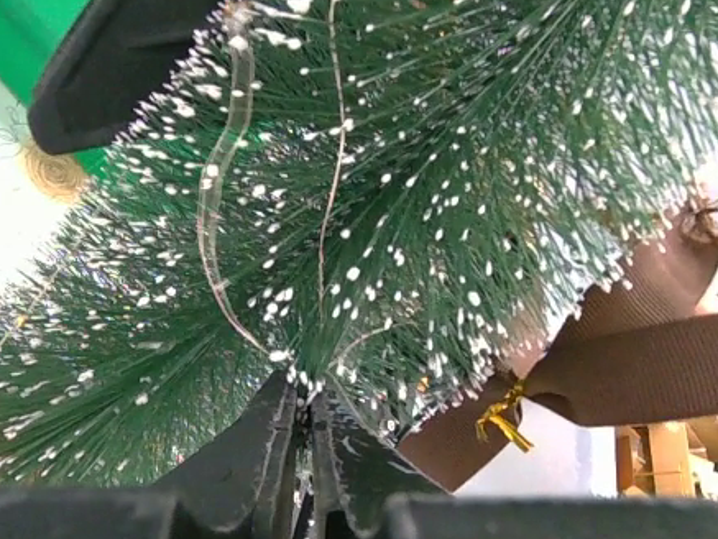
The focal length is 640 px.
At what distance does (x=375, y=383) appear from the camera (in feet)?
0.44

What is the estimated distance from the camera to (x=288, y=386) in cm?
12.9

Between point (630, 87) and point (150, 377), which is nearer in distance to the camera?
point (630, 87)

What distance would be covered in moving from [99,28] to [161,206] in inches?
2.64

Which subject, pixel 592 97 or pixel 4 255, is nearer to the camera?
pixel 592 97

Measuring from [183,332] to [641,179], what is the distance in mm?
99

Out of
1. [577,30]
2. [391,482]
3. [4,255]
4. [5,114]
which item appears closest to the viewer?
[391,482]

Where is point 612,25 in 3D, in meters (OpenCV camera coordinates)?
(0.042, -0.040, 0.112)

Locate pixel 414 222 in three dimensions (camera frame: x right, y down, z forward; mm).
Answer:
(11, -9, 127)

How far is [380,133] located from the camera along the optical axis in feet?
0.41

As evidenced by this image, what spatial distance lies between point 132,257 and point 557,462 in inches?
31.14

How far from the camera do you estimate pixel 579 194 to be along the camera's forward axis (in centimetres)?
11.9

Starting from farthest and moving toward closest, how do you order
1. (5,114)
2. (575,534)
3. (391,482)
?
(5,114)
(391,482)
(575,534)

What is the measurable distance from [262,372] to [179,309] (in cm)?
2.4

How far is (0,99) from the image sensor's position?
14.22 inches

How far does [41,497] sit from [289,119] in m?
0.10

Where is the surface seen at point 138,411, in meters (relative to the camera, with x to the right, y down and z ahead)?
(-0.055, 0.035, 0.154)

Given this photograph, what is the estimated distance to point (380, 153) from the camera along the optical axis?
12.5 centimetres

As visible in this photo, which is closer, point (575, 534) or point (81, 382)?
point (575, 534)

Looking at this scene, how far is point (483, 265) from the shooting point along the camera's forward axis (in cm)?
12.6

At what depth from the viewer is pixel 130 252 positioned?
0.14m

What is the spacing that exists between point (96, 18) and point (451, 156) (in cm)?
10.9

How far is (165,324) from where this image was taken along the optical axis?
14.5 cm
